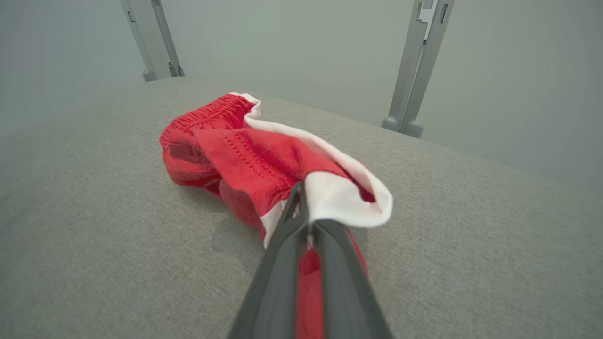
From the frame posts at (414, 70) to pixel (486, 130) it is 21.8 cm.
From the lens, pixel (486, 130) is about 53.7 cm away.
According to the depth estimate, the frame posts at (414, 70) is 55.5 cm from the camera.
